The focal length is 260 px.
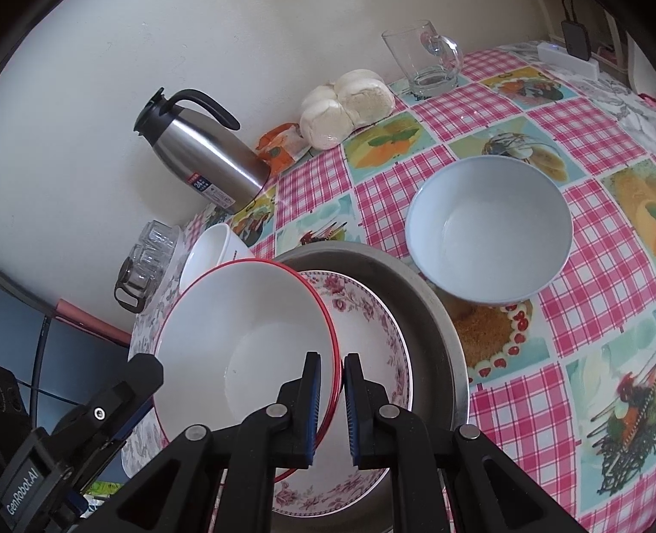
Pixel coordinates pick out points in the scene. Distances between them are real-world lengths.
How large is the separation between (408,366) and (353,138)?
0.342 m

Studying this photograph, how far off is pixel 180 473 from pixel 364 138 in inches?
15.51

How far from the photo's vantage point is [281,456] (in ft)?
0.189

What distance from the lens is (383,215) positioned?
263 millimetres

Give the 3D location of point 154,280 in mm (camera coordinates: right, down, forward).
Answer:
(-445, 26, 569)

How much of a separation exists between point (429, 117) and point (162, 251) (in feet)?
2.113

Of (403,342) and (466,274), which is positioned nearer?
(403,342)

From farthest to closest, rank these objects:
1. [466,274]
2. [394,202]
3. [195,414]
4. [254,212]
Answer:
[254,212] > [394,202] > [466,274] > [195,414]

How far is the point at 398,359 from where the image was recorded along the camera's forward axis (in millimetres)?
138

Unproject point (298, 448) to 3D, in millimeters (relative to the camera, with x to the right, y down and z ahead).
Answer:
(-8, 49, 59)

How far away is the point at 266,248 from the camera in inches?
13.98

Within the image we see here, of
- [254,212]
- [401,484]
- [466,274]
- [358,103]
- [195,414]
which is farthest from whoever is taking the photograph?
[254,212]

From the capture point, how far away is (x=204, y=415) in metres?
0.130

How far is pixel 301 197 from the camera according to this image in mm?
361

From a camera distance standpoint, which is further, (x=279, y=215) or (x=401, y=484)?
(x=279, y=215)

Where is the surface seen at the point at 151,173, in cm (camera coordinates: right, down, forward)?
(-45.3, -25.2, 53.9)

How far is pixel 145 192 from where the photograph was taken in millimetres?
580

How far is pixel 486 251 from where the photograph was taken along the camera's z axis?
16.0 cm

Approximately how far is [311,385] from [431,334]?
0.245ft

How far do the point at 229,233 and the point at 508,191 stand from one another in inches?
11.72

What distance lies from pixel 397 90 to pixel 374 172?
22.6 cm

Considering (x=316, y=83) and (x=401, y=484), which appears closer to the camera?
(x=401, y=484)

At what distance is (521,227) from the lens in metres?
0.147
